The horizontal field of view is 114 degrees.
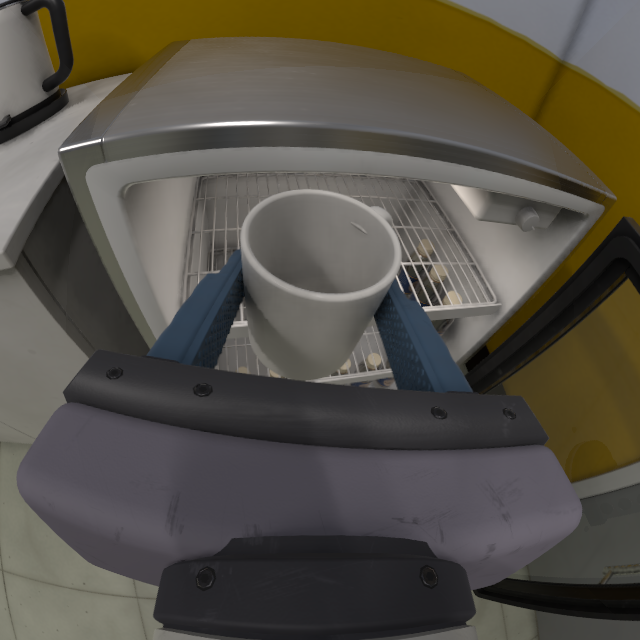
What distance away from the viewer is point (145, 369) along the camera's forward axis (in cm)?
7.2

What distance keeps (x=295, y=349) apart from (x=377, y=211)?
9.6cm

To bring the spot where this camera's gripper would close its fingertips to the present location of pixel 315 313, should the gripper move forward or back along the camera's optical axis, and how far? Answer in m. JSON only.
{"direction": "back", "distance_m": 0.066}

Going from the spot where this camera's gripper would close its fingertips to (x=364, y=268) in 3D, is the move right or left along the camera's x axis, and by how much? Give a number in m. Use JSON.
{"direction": "right", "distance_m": 0.033}

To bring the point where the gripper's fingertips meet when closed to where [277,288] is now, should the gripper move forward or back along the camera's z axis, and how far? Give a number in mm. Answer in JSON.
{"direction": "back", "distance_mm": 73}

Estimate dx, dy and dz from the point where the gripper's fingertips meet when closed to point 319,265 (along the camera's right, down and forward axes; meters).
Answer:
(0.005, -0.009, 0.015)

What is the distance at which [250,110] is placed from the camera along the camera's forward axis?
0.612 feet

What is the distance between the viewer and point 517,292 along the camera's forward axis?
0.462m

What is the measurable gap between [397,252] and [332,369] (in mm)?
88

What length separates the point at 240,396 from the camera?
7.2 cm

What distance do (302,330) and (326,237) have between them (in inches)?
2.94

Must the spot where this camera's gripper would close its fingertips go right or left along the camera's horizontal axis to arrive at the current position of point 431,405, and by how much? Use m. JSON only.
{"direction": "right", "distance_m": 0.034}

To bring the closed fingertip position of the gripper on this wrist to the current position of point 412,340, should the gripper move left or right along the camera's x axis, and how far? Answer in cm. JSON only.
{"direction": "right", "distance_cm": 4.3}

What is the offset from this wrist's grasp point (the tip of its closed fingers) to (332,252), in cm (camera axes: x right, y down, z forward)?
(1.3, -1.6, 0.2)

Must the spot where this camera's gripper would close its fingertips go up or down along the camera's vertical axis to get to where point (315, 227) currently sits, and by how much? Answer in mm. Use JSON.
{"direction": "up", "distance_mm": 29}

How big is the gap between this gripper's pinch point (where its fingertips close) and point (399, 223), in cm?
69.9

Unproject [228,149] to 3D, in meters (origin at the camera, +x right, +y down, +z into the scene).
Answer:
(-0.061, -0.113, 0.188)

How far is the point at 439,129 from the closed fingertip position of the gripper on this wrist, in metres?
0.165

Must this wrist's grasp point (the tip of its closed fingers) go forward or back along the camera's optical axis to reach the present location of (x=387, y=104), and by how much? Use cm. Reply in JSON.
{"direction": "forward", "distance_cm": 2.8}

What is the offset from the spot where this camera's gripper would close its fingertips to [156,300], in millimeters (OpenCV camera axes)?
(-163, 8, 97)
